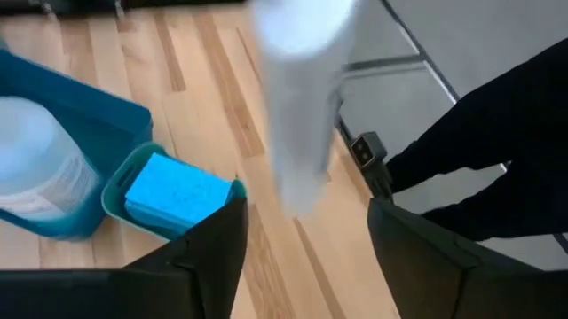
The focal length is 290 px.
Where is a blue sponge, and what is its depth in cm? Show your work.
Location: (176, 194)
Opposite edges: (165, 227), (188, 165)
Size in the image = √((188 − 165)² + (227 − 165)²) = 66 px
Real size ≈ 7.6 cm
Distance from the camera = focal length × real size / size in the image = 290 × 7.6 / 66 = 33.4 cm
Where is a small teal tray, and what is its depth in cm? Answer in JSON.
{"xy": [113, 198], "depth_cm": 33.0}
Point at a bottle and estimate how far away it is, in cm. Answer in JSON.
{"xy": [50, 178], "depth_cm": 25.6}
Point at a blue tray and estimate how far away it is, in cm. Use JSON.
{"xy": [107, 123], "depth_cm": 42.3}
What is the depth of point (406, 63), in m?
1.96
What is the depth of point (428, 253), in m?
0.07
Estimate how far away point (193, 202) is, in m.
0.33
